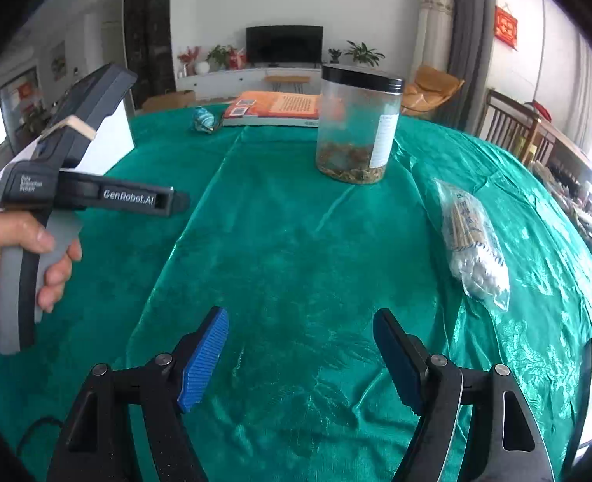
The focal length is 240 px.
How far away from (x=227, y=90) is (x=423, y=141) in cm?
273.7

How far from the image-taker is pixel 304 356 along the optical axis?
0.401 feet

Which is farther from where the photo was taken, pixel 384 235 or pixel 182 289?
pixel 384 235

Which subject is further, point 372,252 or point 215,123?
point 215,123

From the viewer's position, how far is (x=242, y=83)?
2.28 metres

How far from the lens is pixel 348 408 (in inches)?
3.97

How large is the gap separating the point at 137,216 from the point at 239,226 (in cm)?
11.4

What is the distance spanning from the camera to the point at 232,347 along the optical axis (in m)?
0.12

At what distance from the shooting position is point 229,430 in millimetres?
90

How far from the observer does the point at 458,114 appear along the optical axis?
1753mm

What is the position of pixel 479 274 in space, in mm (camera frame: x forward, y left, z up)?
(131, -128, -22)

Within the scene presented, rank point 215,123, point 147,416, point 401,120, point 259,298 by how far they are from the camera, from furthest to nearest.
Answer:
1. point 401,120
2. point 215,123
3. point 259,298
4. point 147,416

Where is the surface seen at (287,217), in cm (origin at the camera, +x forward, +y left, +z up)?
(20.4, 0.7, 2.0)

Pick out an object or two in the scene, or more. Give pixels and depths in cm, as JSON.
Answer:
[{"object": "green tablecloth", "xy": [286, 238], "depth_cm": 18.5}, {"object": "black lid", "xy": [362, 79], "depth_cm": 16.2}]

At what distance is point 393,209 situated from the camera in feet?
0.71

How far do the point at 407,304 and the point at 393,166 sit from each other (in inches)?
7.80

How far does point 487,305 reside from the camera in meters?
0.14

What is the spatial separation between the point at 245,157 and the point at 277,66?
2709mm
